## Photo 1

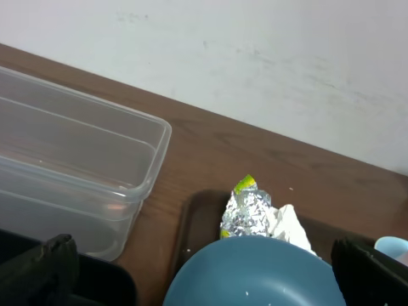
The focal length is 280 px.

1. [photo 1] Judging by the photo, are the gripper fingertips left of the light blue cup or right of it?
left
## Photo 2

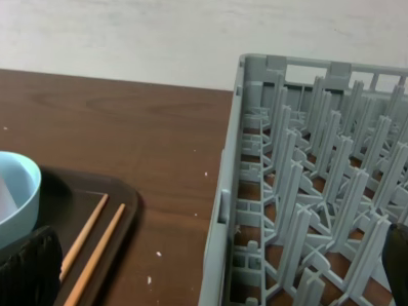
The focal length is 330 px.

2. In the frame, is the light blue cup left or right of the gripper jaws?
left
